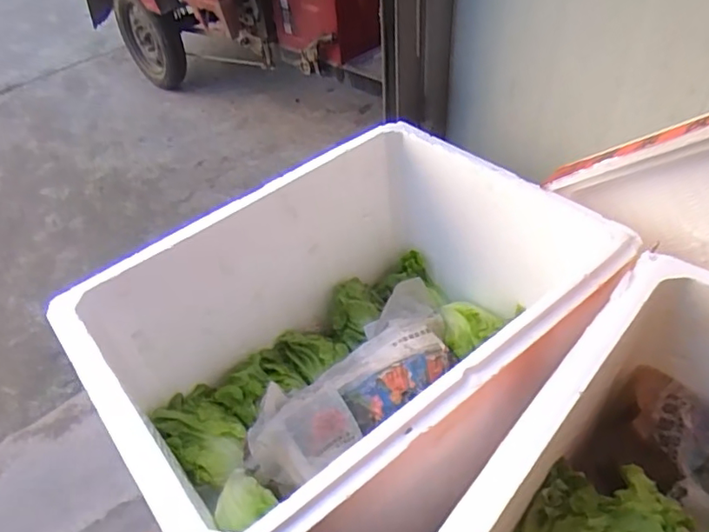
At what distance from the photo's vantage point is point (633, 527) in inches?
20.66

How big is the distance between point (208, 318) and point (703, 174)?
65.1 centimetres

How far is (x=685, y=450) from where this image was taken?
0.650m

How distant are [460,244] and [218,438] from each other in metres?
0.507

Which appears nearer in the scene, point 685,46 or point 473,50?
point 685,46

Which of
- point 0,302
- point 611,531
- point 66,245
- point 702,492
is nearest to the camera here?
point 611,531

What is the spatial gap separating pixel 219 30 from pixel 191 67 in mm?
360

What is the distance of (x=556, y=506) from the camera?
1.857 feet

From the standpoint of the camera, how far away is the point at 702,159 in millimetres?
606

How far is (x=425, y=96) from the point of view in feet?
3.254

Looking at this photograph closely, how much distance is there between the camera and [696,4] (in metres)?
0.630

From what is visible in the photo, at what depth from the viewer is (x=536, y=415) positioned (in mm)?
495

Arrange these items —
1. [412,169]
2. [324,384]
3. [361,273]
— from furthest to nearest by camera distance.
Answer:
[361,273]
[412,169]
[324,384]

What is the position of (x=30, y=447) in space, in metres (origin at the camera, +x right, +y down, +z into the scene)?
(-0.735, 0.412, 1.248)

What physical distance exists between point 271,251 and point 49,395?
34.87 inches

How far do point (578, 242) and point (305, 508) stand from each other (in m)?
0.523

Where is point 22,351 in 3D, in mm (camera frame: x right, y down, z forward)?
(-894, 231, 1480)

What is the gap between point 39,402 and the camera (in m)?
1.353

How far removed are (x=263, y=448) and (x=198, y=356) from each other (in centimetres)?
18.1

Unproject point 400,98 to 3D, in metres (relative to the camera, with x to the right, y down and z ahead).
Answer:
(0.081, -0.300, 1.015)

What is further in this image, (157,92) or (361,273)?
(157,92)

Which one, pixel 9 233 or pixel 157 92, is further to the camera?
pixel 157 92

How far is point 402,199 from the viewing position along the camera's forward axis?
0.973 m
